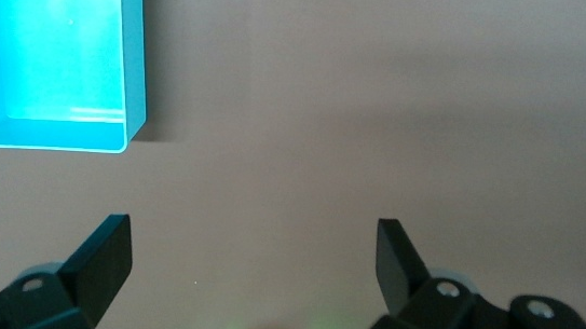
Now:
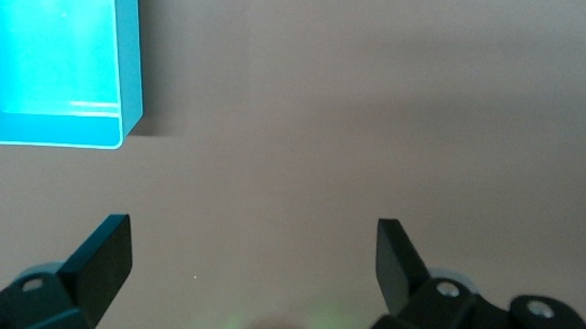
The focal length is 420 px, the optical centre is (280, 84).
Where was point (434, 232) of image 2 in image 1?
[432, 238]
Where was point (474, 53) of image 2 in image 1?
[469, 61]
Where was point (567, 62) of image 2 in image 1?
[560, 70]
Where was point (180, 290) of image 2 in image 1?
[181, 295]
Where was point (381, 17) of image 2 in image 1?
[379, 27]
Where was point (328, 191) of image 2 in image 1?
[327, 197]
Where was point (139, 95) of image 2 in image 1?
[143, 101]
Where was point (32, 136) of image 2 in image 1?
[38, 141]
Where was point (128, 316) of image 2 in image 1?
[129, 321]
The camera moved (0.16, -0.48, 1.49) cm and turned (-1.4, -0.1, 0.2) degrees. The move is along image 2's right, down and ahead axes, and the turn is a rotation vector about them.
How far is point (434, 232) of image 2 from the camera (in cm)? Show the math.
Same point in image 1: (432, 238)
Lens distortion: small
Corrected for the turn = (432, 238) rotated by (1.4, 0.1, -0.2) degrees = (432, 226)
Shift in y = 226 − 232 = -6 px, too small to triangulate
Estimated depth ≈ 65.1 cm
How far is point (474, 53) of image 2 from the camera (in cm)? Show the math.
Same point in image 1: (469, 61)
Lens distortion: small
Corrected for the turn = (469, 61) rotated by (1.4, 0.1, -0.2) degrees = (470, 50)
Shift in x = 470 − 474 = -4 px, too small to triangulate
Estimated depth ≈ 59.2 cm
